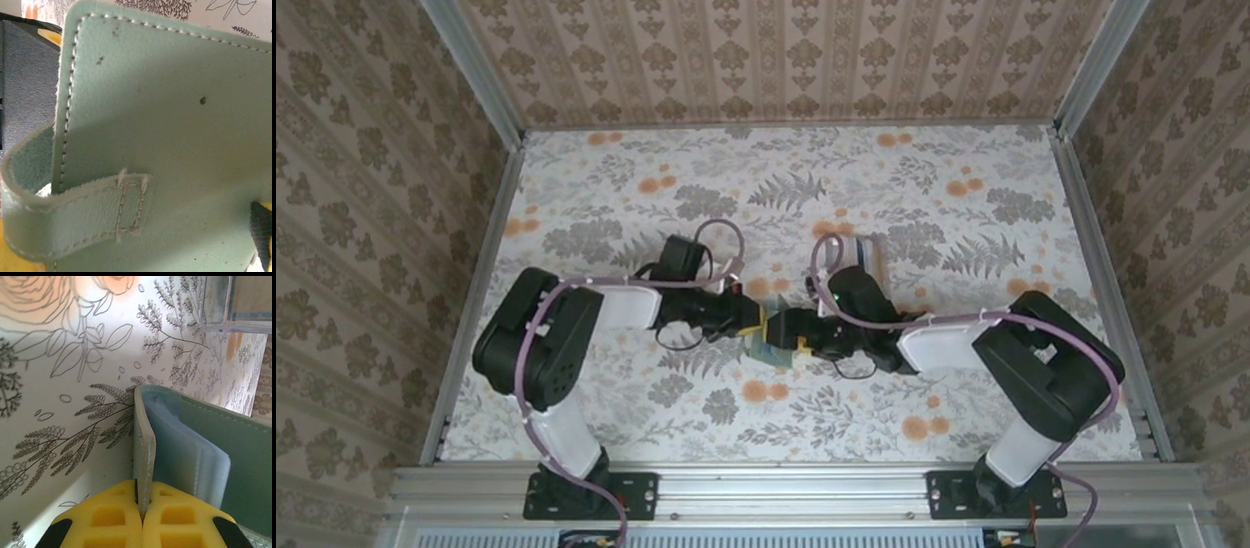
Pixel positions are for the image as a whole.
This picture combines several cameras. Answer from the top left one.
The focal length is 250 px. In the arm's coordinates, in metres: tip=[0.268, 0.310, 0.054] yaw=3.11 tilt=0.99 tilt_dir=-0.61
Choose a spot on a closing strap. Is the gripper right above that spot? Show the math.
Closing strap: at (74, 223)
Going straight down, the gripper lands at: (223, 196)
Error right in the picture ~ 0.020 m (as if seen from straight overhead; perspective puts the point's pixel left of the landing spot)
Error up in the picture ~ 0.013 m (as if seen from straight overhead; perspective puts the point's pixel below the landing spot)
Picture right, in the arm's axes = (cos(yaw), sin(yaw)) = (cos(3.11), sin(3.11)) = (-1.000, 0.032)
Picture up, in the arm's axes = (-sin(yaw), cos(yaw)) = (-0.032, -1.000)
Move = error right * picture right + error up * picture up = 0.020 * (-1.000, 0.032) + 0.013 * (-0.032, -1.000) = (-0.020, -0.012) m
New position = tip + move = (0.268, 0.310) + (-0.020, -0.012) = (0.248, 0.298) m
Length of the move = sqrt((-0.020)**2 + (-0.012)**2) = 0.023 m
Lined up (within 0.02 m)? 0.023 >= 0.02, so no
